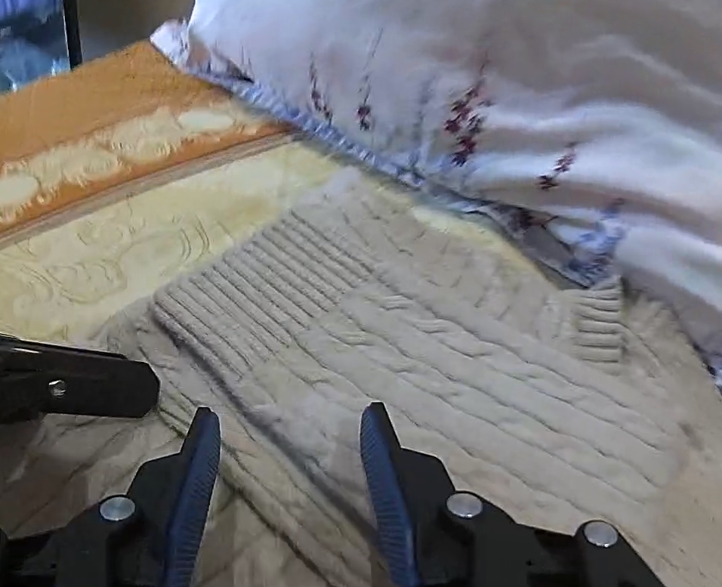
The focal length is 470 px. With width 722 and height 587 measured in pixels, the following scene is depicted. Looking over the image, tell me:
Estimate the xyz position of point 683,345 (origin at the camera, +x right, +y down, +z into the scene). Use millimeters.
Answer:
(166, 25, 195)

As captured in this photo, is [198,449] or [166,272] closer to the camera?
[198,449]

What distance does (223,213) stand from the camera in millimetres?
238

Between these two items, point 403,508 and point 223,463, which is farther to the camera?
point 223,463

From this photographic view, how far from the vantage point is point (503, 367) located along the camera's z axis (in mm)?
163

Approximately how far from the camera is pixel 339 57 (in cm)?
24.7

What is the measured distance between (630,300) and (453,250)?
0.312 feet

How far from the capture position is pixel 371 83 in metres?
0.246

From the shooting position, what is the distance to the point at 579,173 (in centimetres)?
20.6

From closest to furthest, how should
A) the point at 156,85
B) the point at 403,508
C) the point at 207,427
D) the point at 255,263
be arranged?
the point at 403,508 < the point at 207,427 < the point at 255,263 < the point at 156,85

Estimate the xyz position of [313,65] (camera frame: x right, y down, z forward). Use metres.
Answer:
(-0.025, -0.141, 0.263)

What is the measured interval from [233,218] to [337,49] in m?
0.117

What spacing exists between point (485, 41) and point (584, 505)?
8.12 inches

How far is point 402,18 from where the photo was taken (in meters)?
0.214

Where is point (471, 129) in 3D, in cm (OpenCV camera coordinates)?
(6.0, -8.5, 22.8)

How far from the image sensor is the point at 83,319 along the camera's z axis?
17.1 centimetres

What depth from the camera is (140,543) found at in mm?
67

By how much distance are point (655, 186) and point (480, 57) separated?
0.107m

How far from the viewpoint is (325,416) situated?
0.455ft

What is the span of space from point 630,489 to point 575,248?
0.427ft

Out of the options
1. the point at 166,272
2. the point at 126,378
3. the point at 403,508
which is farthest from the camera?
the point at 166,272

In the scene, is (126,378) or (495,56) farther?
(495,56)

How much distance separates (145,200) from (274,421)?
16.3 cm
